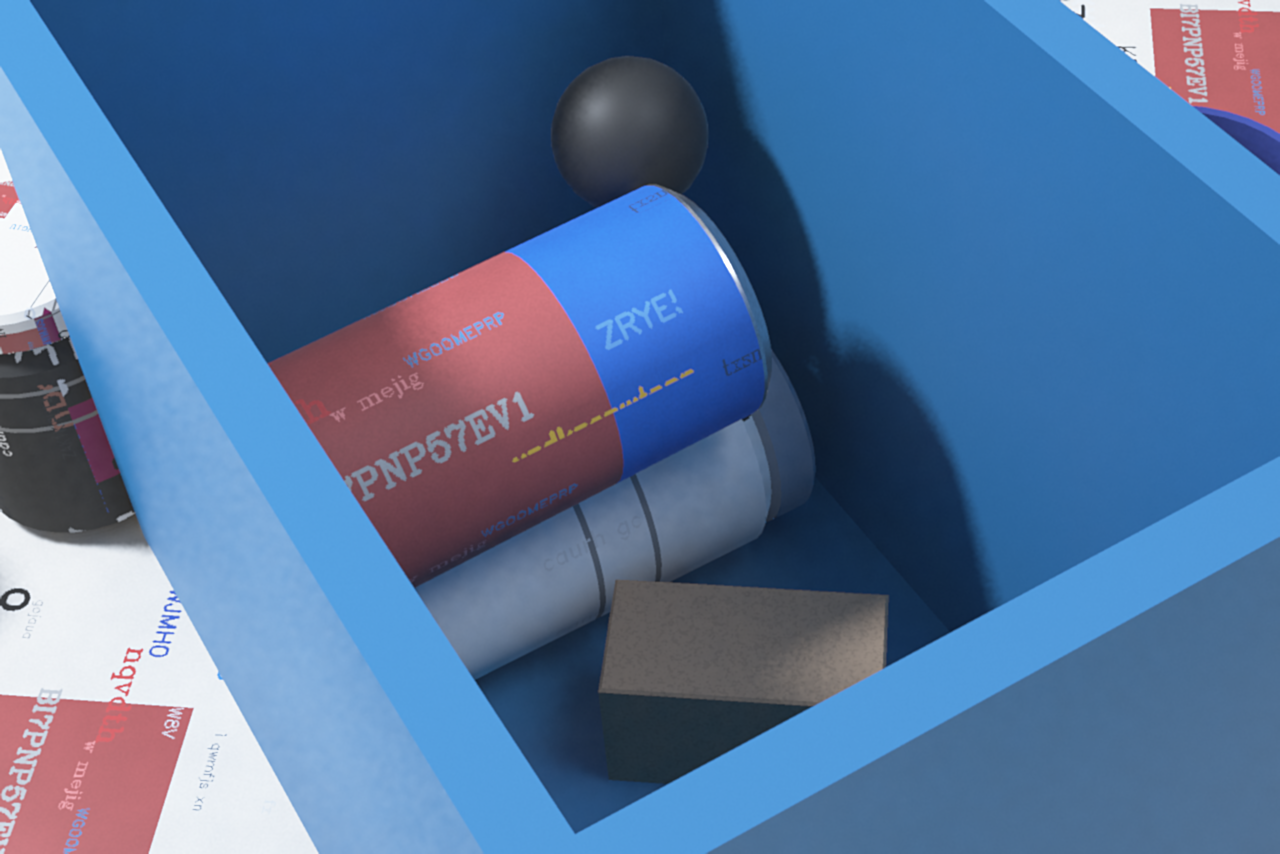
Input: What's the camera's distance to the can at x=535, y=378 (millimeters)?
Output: Approximately 491 millimetres.
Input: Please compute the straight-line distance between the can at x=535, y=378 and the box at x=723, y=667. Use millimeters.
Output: Around 99 millimetres.
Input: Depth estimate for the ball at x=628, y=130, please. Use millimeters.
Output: About 536 millimetres.
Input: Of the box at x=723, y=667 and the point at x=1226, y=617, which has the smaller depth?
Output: The point at x=1226, y=617 is the nearer one.
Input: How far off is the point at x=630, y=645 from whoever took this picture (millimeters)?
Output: Roughly 542 millimetres from the viewpoint.
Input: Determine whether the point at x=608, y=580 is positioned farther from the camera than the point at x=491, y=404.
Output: Yes
